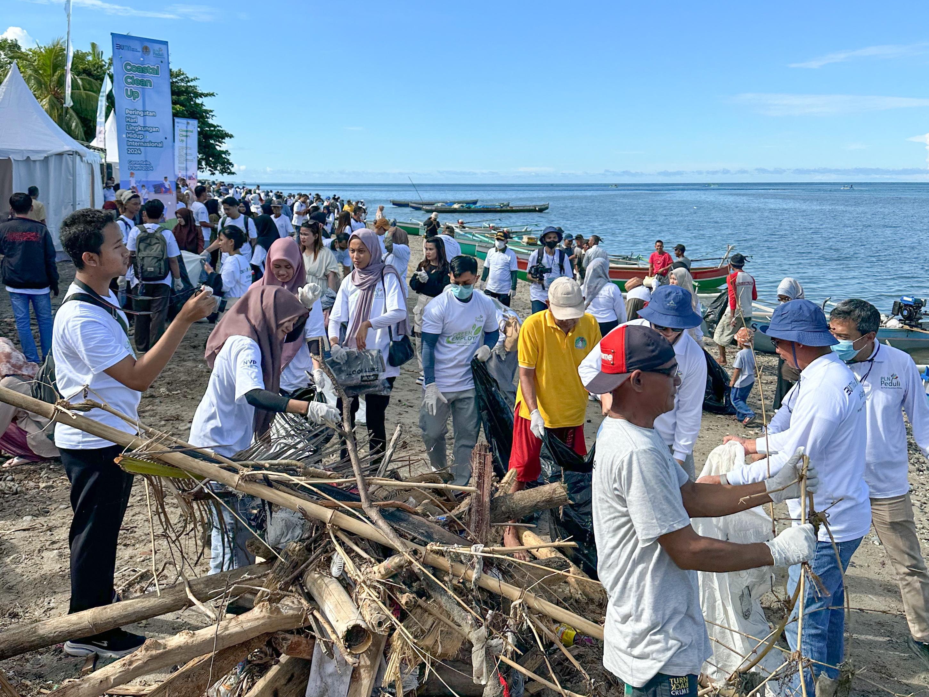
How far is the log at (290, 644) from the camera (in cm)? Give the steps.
Endpoints: (270, 640), (313, 649)
Real size ≈ 16.3 cm
Apparent size = √((313 − 270)² + (649 − 640)²) = 44 px
Focal length ≈ 670 px
Distance = focal length × real size ÷ apparent size = 670 × 16.3 ÷ 44 = 248.2 cm
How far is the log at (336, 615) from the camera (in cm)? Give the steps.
Endpoints: (313, 570), (366, 649)
Real size ≈ 33.3 cm
Apparent size = √((366 − 313)² + (649 − 570)²) = 95 px
Distance = focal length × real size ÷ apparent size = 670 × 33.3 ÷ 95 = 234.9 cm
